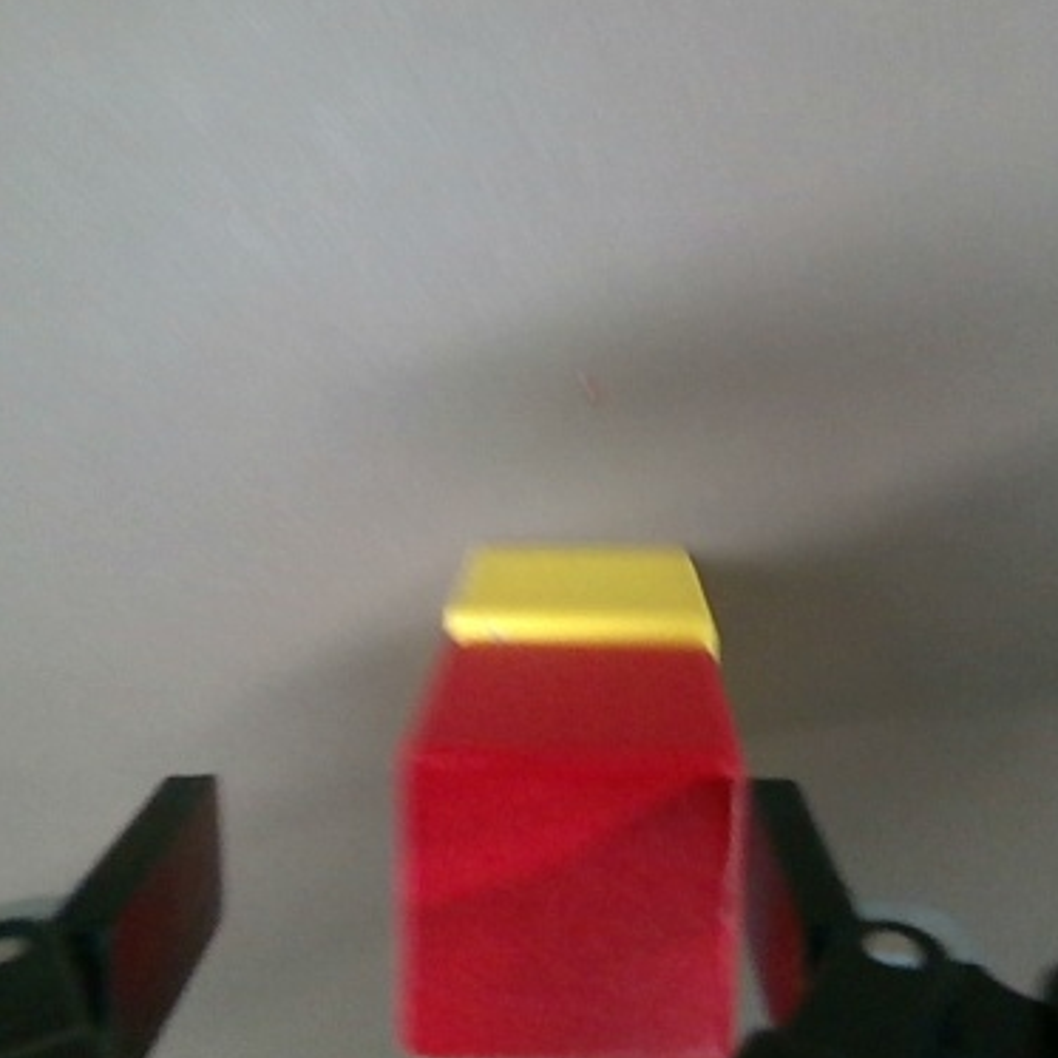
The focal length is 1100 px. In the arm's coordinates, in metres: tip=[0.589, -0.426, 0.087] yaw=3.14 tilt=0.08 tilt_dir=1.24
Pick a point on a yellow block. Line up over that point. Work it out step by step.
Yellow block: pixel (580, 597)
Spot straight below the gripper: (483, 806)
Offset right in the image ≈ 0.015 m
Offset up in the image ≈ 0.010 m
Image right, in the arm's axes = (cos(yaw), sin(yaw)) = (cos(3.14), sin(3.14)) = (-1.000, 0.002)
Image up, in the arm's axes = (-sin(yaw), cos(yaw)) = (-0.002, -1.000)
Move = offset right × image right + offset up × image up = 0.015 × (-1.000, 0.002) + 0.010 × (-0.002, -1.000) = (-0.015, -0.010) m
New position = tip + move = (0.589, -0.426) + (-0.015, -0.010) = (0.574, -0.436) m
Distance to move = √((-0.015)² + (-0.010)²) = 0.018 m
Lined up before moving (within 0.02 m)? 0.018 < 0.02, so yes
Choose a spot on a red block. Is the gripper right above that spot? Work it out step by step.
Red block: pixel (571, 889)
Spot straight below the gripper: (483, 806)
Offset right in the image ≈ 0.013 m
Offset up in the image ≈ -0.013 m
Image right, in the arm's axes = (cos(yaw), sin(yaw)) = (cos(3.14), sin(3.14)) = (-1.000, 0.002)
Image up, in the arm's axes = (-sin(yaw), cos(yaw)) = (-0.002, -1.000)
Move = offset right × image right + offset up × image up = 0.013 × (-1.000, 0.002) + (-0.013) × (-0.002, -1.000) = (-0.013, 0.013) m
New position = tip + move = (0.589, -0.426) + (-0.013, 0.013) = (0.576, -0.413) m
Distance to move = √((-0.013)² + 0.013²) = 0.018 m
Lined up (within 0.02 m)? 0.018 < 0.02, so yes
